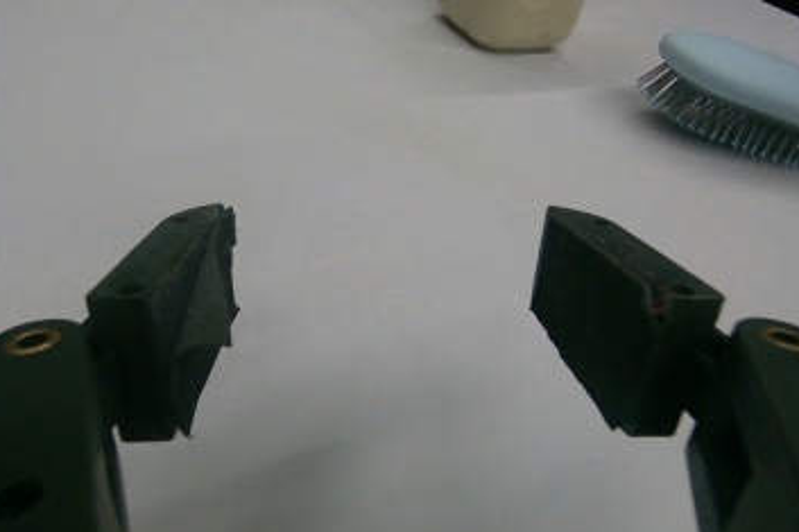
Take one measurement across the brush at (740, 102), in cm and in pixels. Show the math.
Actual size ≈ 6.2 cm
Edge pixels: (723, 143), (763, 50)
Size in the image = √((763 − 723)² + (143 − 50)²) = 101 px
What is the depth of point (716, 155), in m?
0.282
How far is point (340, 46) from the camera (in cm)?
30.4
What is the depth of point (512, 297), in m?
0.178
